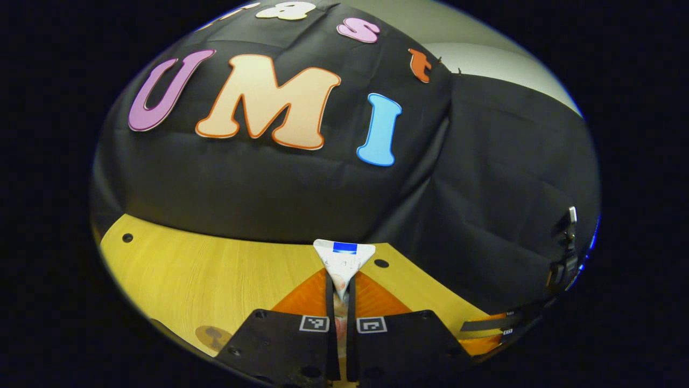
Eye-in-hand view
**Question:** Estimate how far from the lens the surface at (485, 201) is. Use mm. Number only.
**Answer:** 570

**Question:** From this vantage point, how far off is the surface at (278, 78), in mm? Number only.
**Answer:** 325

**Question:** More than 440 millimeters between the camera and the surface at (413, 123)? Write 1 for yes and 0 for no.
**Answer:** 1

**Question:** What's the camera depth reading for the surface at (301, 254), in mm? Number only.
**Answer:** 496

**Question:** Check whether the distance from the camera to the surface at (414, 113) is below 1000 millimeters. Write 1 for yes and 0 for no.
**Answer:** 1

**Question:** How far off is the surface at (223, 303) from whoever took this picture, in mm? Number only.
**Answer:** 208

